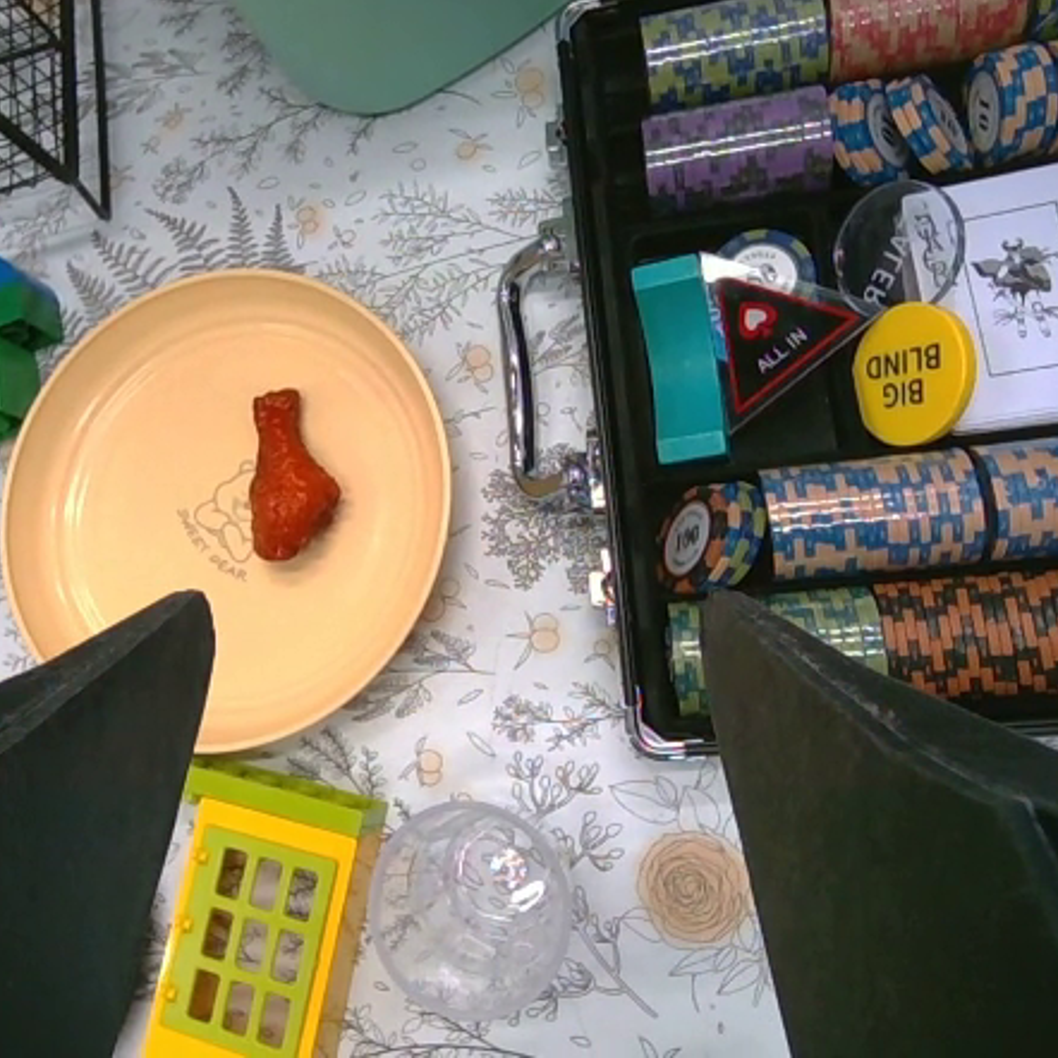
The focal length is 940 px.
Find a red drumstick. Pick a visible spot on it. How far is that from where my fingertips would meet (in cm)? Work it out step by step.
Where the fingertips would meet: pixel (454, 615), depth ~ 14.9 cm
Red drumstick: pixel (288, 477), depth ~ 37.2 cm
Ahead = object depth - fingertip depth = 37.2 - 14.9 = 22.3 cm
Right of the fingertips ~ -6.7 cm
Down from the fingertips ~ -2.6 cm
Distance = sqrt(ahead**2 + right**2 + down**2) = sqrt(22.3**2 + (-6.7)**2 + (-2.6)**2) = 23.4 cm
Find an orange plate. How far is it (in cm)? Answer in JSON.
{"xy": [154, 511], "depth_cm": 41.0}
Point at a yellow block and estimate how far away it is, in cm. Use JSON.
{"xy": [259, 941], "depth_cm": 33.7}
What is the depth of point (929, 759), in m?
0.081
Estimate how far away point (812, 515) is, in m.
0.309
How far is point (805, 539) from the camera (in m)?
0.310
